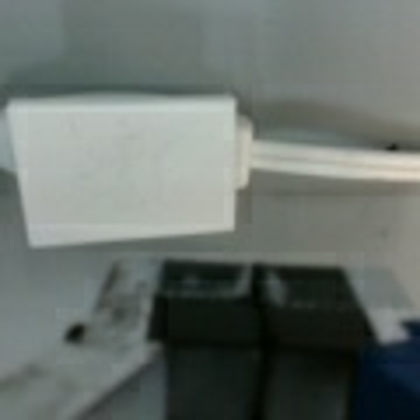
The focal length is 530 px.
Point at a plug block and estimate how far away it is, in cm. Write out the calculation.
Location: (127, 166)
Opposite edges: (18, 173), (249, 159)
Span in pixels = sqrt((249 - 18)^2 + (173 - 159)^2) = 231 px
True span: about 4.9 cm
Depth = focal length * true span / span in pixels = 530 * 4.9 / 231 = 11.2 cm
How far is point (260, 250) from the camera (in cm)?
14.9
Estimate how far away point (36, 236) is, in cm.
11.1
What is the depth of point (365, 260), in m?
0.150
